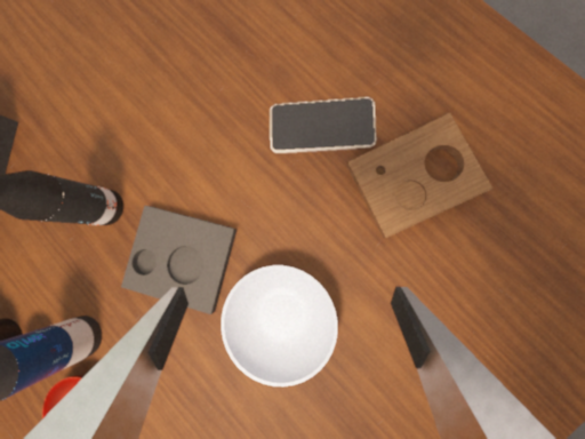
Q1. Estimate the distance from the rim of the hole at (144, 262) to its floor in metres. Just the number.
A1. 0.012

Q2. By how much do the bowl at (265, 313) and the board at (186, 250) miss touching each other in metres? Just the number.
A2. 0.028

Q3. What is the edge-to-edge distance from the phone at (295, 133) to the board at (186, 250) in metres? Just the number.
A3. 0.122

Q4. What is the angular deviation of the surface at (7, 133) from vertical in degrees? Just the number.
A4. 0

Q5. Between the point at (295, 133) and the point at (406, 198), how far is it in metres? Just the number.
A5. 0.174

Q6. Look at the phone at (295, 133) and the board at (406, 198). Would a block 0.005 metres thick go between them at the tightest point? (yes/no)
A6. Yes

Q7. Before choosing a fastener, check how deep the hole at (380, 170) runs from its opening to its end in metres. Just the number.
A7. 0.010

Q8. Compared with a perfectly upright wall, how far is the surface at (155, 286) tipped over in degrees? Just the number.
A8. 90

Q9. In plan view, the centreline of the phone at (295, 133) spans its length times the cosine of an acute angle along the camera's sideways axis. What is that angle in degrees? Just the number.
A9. 1

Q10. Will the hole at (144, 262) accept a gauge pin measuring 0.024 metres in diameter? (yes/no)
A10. Yes

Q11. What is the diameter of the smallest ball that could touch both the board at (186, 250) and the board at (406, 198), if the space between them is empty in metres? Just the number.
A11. 0.177

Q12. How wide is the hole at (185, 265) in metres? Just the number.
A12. 0.053

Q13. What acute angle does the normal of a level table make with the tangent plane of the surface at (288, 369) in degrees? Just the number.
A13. 36

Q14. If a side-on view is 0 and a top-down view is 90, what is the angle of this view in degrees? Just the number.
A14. 83

